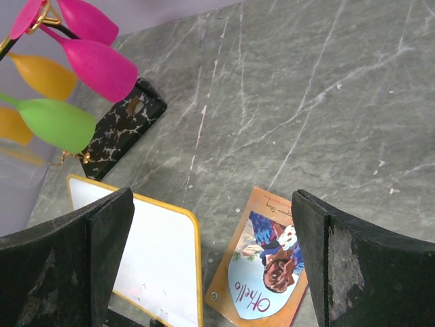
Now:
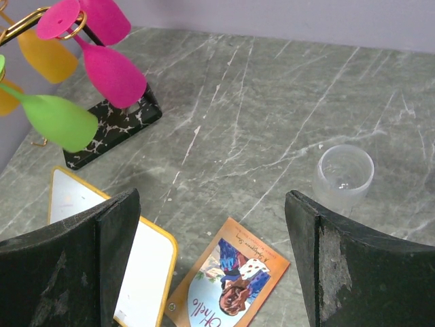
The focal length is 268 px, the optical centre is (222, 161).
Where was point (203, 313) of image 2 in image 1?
[248, 296]
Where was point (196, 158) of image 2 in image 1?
[209, 137]
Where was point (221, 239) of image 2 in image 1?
[251, 212]
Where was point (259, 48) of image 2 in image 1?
[250, 10]
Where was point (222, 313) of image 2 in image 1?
[269, 291]
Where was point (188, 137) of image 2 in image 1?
[197, 119]
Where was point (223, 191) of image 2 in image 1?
[243, 162]
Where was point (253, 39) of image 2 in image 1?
[242, 5]
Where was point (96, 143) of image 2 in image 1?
[110, 151]
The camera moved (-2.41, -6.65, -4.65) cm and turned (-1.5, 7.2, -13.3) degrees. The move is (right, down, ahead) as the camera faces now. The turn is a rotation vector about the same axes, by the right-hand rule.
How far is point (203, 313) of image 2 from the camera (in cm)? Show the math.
In image 1: (248, 296)
Lens distortion: small
With the camera's turn undone = (248, 296) rotated by (1.5, -7.2, 13.3) degrees = (184, 286)
Shift in y = 286 - 313 = -27 px
Pixels from centre = 286 - 161 = 125 px
Depth = (focal length · move down - pixels from centre · move ahead) / shift = (268 · (-6.65) - 125 · (-4.65)) / (-27) = (-1782.2 - (-581.25)) / (-27) = -1200.95 / (-27) = 44.5 cm
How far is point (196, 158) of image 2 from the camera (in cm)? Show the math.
In image 1: (209, 137)
Lens distortion: small
With the camera's turn undone = (209, 137) rotated by (1.5, -7.2, 13.3) degrees = (182, 123)
Shift in y = 123 - 158 = -35 px
Pixels from centre = 123 - 161 = -38 px
Depth = (focal length · move down - pixels from centre · move ahead) / shift = (268 · (-6.65) - (-38) · (-4.65)) / (-35) = (-1782.2 - 176.7) / (-35) = -1958.9 / (-35) = 56.0 cm
